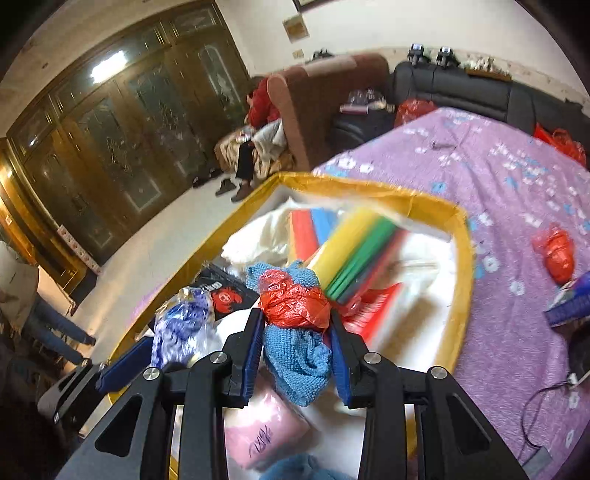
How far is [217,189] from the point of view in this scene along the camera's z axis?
2404mm

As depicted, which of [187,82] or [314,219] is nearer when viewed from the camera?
[314,219]

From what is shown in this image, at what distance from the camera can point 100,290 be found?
199.5 centimetres

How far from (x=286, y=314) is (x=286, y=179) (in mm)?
207

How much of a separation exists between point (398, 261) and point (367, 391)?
0.152 meters

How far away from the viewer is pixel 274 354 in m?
0.098

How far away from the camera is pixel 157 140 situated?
222.1 cm

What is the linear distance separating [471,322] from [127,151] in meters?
3.161

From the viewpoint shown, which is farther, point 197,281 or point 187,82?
point 187,82

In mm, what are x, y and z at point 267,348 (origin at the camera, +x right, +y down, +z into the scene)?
(-11, 44, 101)

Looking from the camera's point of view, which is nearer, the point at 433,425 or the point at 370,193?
the point at 433,425

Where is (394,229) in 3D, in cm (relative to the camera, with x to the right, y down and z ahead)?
(7.5, -1.8, 15.2)

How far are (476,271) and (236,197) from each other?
2.058 metres

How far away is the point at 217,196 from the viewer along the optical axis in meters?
2.262

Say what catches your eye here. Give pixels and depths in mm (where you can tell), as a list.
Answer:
- blue cloth (297,359): 94 mm
- black packet (225,293): 187 mm
- red bag (293,304): 108 mm
- pink pack (263,434): 93 mm
- blue carton (569,308)
- white cloth (258,240): 211 mm

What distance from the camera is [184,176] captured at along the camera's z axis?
2.700 m

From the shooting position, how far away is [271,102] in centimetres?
116.2

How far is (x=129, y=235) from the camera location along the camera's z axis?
2524 mm
